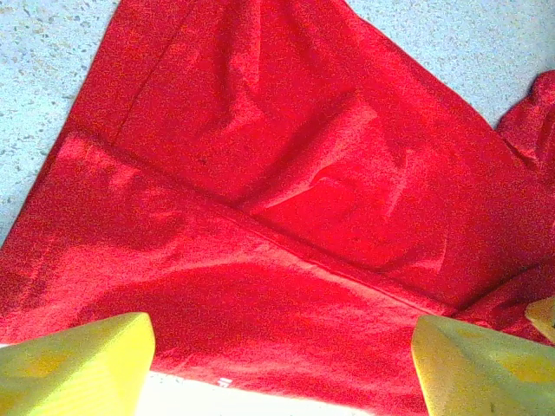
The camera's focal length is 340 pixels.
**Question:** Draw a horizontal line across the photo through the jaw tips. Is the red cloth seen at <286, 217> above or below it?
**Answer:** Above.

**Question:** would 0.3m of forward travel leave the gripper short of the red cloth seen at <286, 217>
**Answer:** No.

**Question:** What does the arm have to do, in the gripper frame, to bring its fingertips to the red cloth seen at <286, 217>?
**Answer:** 0.003m to the right, then 0.058m down, then 0.173m forward.

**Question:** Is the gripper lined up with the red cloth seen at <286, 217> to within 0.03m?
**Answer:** No.

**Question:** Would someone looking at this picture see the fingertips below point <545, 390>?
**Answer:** No.

